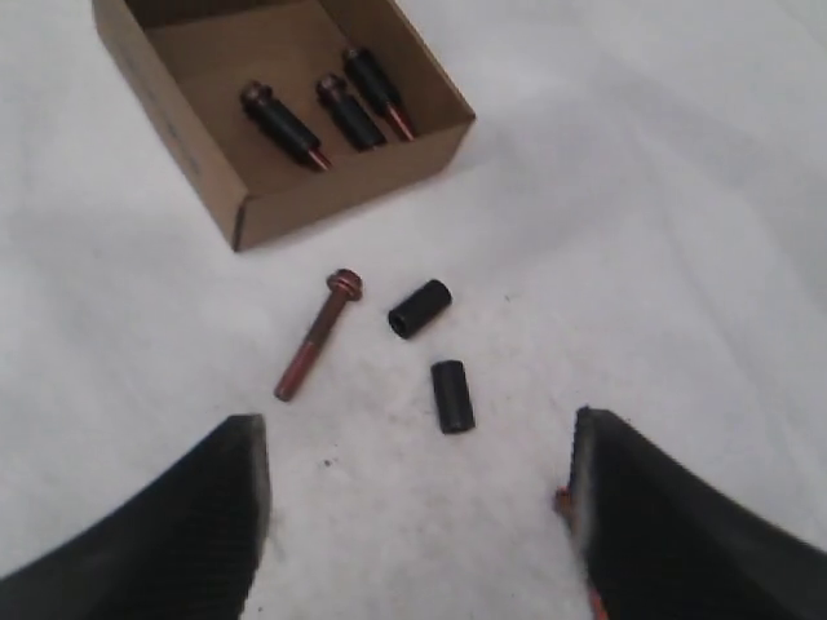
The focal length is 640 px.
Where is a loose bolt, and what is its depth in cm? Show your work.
Position in the image: (312, 344)
Edges: (291, 399), (351, 272)
Span in the image = √((351 − 291)² + (399 − 272)²) = 140 px
Actual span ≈ 7.0 cm
Distance = focal length × actual span / span in the image = 640 × 7.0 / 140 = 32.0 cm
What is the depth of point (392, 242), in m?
0.357
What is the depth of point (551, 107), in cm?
44.9
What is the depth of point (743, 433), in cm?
37.9
